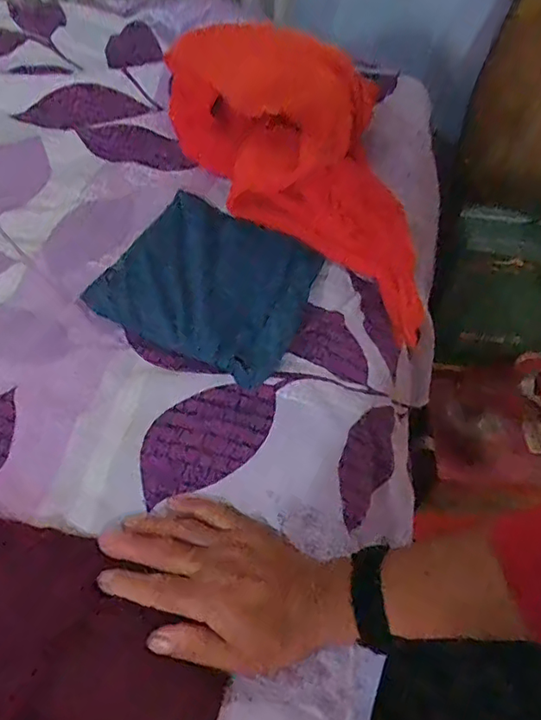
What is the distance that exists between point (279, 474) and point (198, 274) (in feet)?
0.651

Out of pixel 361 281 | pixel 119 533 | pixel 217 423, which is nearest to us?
pixel 119 533

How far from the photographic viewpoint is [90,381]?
1.624 ft

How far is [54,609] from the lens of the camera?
0.387m

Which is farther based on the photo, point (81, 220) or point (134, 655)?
point (81, 220)

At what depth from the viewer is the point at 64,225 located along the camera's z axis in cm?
59.3

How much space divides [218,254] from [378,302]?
166mm

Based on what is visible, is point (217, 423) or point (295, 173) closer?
point (217, 423)

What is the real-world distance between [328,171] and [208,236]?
0.470 feet

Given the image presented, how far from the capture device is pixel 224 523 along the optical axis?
430 mm

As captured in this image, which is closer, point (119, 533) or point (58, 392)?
point (119, 533)

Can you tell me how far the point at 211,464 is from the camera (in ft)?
1.511

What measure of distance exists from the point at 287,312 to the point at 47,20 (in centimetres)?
59.2

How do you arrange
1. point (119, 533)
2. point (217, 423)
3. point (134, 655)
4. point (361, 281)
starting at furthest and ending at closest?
point (361, 281) > point (217, 423) > point (119, 533) > point (134, 655)

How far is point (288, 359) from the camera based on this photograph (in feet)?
1.646

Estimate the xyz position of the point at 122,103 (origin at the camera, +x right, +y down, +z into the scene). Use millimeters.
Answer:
(-189, -328, 721)

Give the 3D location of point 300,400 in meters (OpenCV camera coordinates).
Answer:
(0.026, 0.035, 0.487)

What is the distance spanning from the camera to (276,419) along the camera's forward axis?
1.572ft

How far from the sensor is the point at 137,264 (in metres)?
0.541

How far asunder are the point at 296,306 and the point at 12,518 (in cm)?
29.4

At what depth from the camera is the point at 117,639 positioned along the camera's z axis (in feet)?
1.236

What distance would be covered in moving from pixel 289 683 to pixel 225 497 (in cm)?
13.8

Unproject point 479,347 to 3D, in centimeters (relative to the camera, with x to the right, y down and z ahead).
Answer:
(33.7, -2.0, 91.2)
